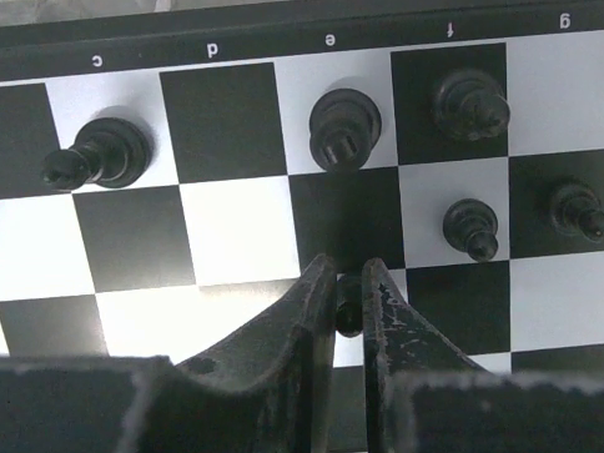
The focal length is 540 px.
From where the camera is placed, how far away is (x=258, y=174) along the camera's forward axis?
15.7cm

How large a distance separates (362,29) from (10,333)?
0.143 m

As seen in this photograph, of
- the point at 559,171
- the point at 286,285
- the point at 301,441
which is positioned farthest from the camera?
the point at 286,285

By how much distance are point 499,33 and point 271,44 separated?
2.43 inches

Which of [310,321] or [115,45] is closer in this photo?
[310,321]

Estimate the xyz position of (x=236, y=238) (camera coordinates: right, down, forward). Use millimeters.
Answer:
(-19, 4, 164)

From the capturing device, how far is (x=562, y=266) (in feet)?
0.510

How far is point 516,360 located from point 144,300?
0.118m

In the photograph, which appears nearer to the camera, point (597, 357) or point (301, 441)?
point (301, 441)

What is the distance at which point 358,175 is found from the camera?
15.4 cm

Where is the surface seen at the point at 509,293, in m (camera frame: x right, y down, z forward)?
(0.064, 0.021, 0.160)

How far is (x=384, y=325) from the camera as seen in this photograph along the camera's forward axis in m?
0.095

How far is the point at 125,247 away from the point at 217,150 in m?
0.042

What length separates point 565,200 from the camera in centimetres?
14.3

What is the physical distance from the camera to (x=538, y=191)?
0.149 metres

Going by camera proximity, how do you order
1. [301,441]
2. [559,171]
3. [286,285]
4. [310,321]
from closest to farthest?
1. [301,441]
2. [310,321]
3. [559,171]
4. [286,285]

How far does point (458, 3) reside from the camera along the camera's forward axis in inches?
5.38

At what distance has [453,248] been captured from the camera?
0.153 m

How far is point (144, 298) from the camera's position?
0.174 m

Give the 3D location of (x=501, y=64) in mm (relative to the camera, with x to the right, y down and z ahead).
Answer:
(54, -44, 140)

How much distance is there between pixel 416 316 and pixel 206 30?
9.6 centimetres

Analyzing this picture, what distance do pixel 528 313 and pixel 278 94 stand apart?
0.329ft
